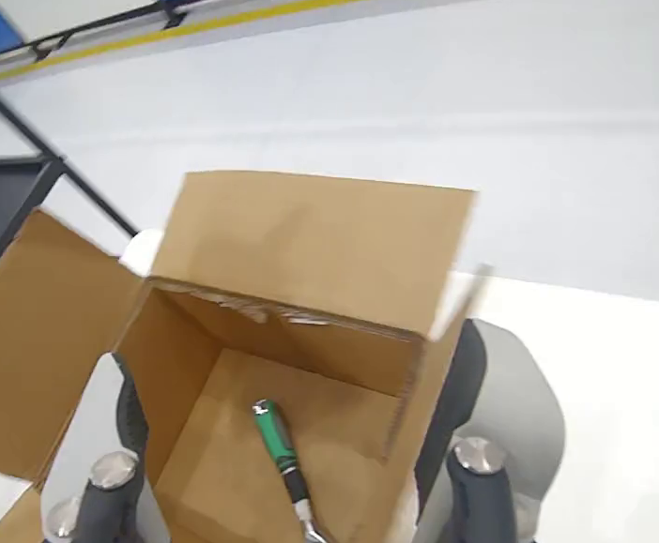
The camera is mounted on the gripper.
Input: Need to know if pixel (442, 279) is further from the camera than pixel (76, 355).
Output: No
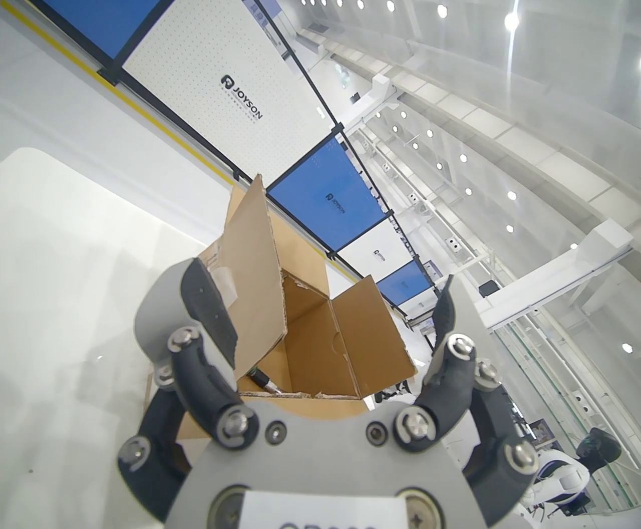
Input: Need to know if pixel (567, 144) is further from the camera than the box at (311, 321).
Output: Yes
